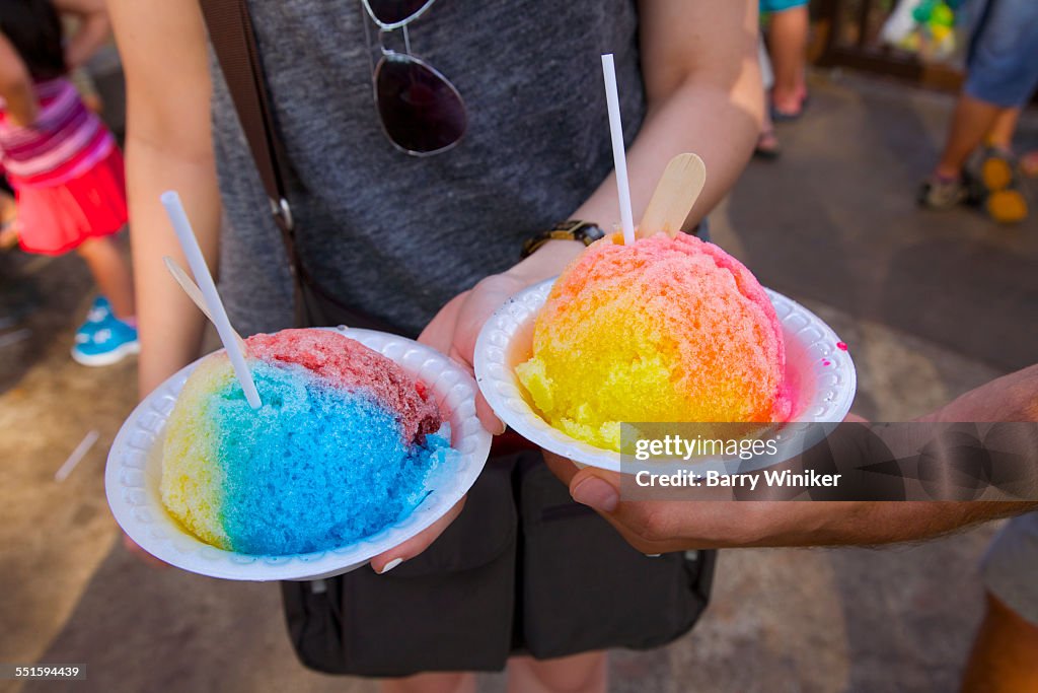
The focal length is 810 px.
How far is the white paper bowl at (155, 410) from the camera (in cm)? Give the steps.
Opposite edges: (106, 500), (485, 429)
True size ≈ 15.9 cm
Size in pixels = √((485 − 106)² + (500 − 429)²) = 386 px
Depth = focal length × true size ÷ size in pixels = 810 × 15.9 ÷ 386 = 33.4 cm
